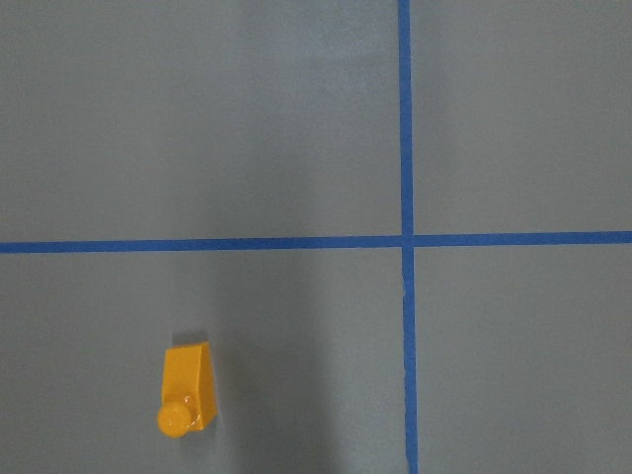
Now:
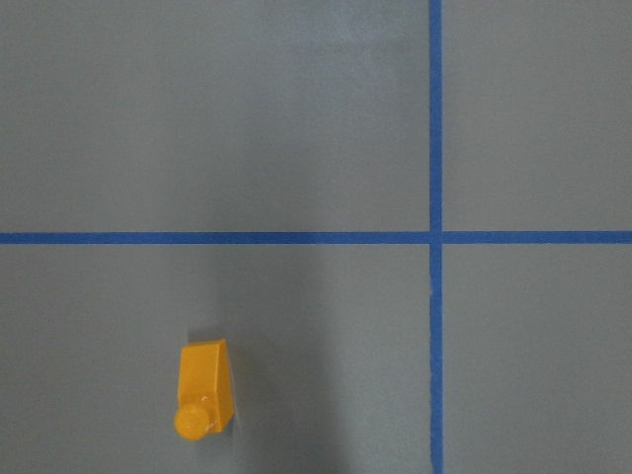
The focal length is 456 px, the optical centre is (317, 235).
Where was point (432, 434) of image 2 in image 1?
[407, 430]
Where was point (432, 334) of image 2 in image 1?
[405, 333]
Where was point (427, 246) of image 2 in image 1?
[399, 249]
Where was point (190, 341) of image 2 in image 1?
[174, 343]
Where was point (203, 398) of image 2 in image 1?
[186, 398]
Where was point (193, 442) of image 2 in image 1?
[174, 439]
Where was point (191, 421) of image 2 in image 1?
[172, 418]
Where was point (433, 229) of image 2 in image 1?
[404, 233]
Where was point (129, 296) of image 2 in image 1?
[116, 301]
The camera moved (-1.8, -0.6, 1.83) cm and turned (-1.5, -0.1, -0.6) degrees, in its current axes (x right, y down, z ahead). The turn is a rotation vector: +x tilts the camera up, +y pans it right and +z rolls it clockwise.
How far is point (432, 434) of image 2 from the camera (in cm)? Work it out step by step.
Match in image 1: (407, 430)
Lens distortion: small
Corrected for the turn = (407, 430) rotated by (1.5, 0.1, 0.6) degrees = (405, 417)
Disparity in x = 405 - 432 = -27 px
Pixels from centre = 405 - 317 = 88 px
Depth = (focal length * move right - pixels from centre * move ahead) / disparity = (456 * (-1.8) - 88 * 1.83) / (-27) = (-820.8 - 161.04) / (-27) = -981.84 / (-27) = 36.4 cm
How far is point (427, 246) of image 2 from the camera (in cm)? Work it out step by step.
Match in image 1: (399, 249)
Lens distortion: small
Corrected for the turn = (399, 249) rotated by (1.5, 0.1, 0.6) degrees = (400, 238)
Disparity in x = 400 - 427 = -27 px
Pixels from centre = 400 - 317 = 83 px
Depth = (focal length * move right - pixels from centre * move ahead) / disparity = (456 * (-1.8) - 83 * 1.83) / (-27) = (-820.8 - 151.89) / (-27) = -972.69 / (-27) = 36.0 cm
